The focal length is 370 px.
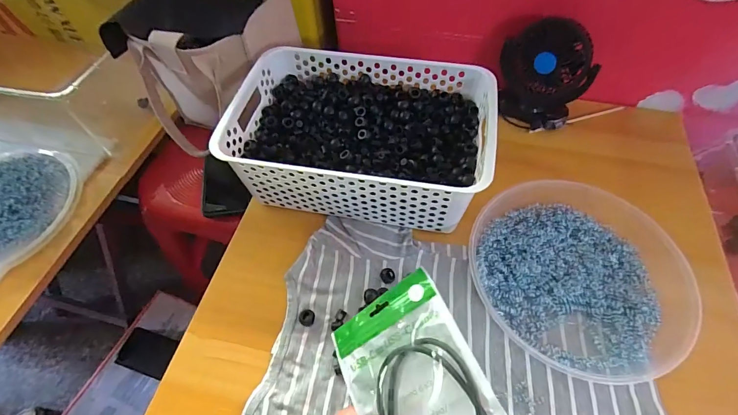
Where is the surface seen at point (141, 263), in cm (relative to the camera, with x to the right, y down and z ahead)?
(-56.3, 13.9, 90.8)

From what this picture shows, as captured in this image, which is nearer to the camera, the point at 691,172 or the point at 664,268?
the point at 664,268

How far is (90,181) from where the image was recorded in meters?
0.585

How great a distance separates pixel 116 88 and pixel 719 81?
3.242ft

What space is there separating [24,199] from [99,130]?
0.181m

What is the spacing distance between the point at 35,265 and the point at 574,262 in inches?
27.43

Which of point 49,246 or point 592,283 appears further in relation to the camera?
point 49,246

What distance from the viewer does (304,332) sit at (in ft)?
1.320

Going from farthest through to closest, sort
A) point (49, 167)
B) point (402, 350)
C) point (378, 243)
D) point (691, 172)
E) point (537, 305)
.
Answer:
point (49, 167)
point (691, 172)
point (378, 243)
point (537, 305)
point (402, 350)

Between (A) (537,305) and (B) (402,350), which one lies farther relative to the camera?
(A) (537,305)

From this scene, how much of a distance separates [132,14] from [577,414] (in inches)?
28.49

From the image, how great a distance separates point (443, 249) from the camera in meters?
0.449

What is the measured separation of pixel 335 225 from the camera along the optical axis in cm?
47.1

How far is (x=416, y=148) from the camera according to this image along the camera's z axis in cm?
47.1

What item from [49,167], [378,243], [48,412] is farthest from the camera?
[48,412]

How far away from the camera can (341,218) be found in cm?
47.4

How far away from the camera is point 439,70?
48.7 cm

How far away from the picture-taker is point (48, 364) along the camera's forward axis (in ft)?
3.040

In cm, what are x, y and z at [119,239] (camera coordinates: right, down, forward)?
(-57.1, 7.3, 83.8)

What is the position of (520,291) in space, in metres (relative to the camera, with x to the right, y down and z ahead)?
(0.167, 0.093, 0.404)

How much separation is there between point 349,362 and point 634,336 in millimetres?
296

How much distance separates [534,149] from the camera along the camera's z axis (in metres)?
0.552

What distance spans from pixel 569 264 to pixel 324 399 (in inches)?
12.09
